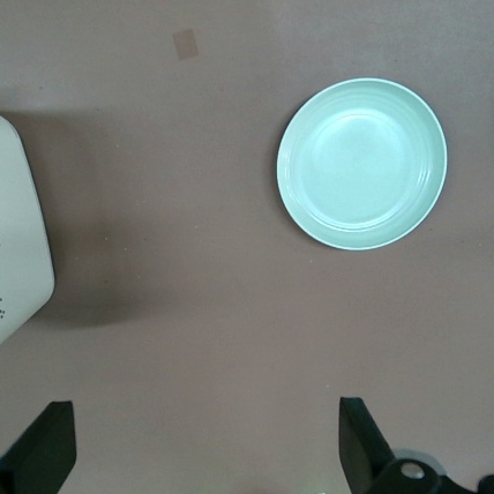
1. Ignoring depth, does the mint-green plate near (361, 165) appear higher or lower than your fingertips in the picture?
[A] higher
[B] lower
A
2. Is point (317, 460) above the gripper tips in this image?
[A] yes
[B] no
B
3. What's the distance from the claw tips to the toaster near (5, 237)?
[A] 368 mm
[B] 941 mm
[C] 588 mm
A
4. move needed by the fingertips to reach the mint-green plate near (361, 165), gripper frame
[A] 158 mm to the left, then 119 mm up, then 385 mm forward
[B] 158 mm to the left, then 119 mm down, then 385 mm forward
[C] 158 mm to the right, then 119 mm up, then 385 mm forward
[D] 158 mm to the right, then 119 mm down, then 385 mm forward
C
